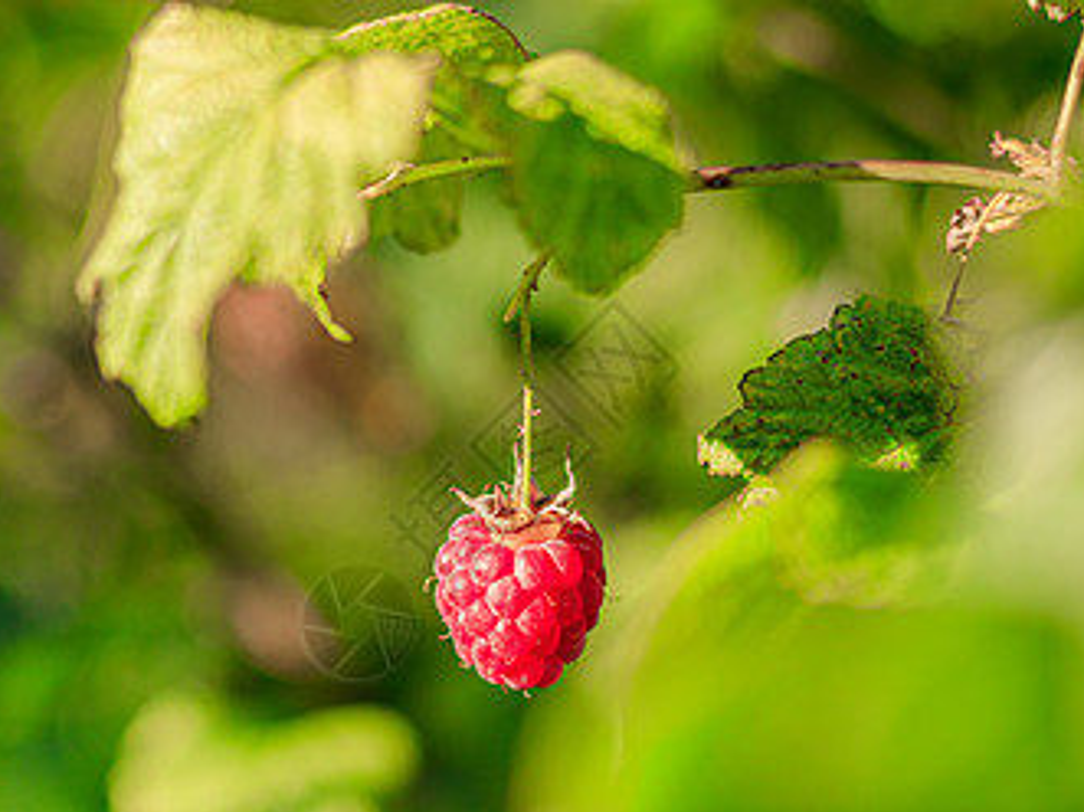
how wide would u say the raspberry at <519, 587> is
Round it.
2 centimetres
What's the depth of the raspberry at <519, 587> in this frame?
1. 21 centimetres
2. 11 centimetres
1
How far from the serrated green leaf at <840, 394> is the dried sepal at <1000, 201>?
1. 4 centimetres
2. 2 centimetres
2
